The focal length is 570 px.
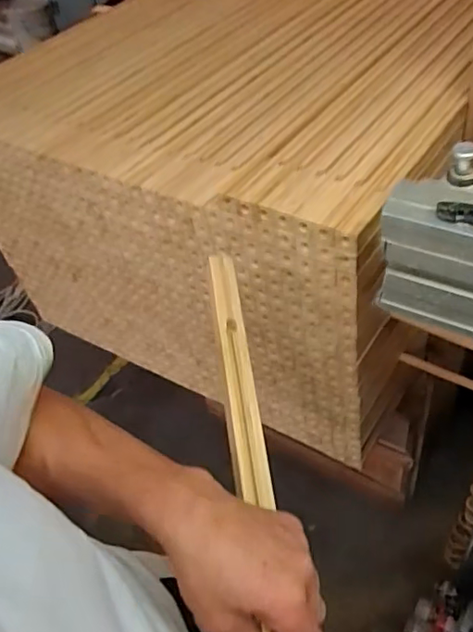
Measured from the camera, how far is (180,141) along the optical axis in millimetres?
812

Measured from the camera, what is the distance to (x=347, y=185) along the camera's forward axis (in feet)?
2.026

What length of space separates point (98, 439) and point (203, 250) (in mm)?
372

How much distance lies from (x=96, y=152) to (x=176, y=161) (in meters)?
0.126

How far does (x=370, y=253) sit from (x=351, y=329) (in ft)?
0.343

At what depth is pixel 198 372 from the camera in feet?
3.458

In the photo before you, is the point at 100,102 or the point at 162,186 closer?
the point at 162,186

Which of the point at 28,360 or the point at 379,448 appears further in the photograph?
the point at 379,448

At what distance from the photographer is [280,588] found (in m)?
0.344

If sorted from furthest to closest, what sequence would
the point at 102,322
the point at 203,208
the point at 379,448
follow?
the point at 379,448 → the point at 102,322 → the point at 203,208

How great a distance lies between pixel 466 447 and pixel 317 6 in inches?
44.19

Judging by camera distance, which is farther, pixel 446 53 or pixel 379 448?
pixel 379 448

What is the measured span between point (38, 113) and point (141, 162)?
0.915 feet

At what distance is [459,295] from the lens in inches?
16.76

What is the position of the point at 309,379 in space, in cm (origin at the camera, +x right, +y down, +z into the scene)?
(10.8, 9.3, 81.6)

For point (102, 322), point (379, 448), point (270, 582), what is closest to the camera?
point (270, 582)

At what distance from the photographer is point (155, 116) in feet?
2.869

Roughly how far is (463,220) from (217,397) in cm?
76.0

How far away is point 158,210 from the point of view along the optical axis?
0.744 m

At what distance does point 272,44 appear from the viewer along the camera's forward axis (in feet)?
3.291

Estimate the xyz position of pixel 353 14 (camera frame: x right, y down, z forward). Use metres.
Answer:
(0.219, -0.557, 1.063)

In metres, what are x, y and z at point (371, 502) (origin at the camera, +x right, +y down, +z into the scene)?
(0.408, 0.562, 1.649)

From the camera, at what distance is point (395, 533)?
5.287 ft
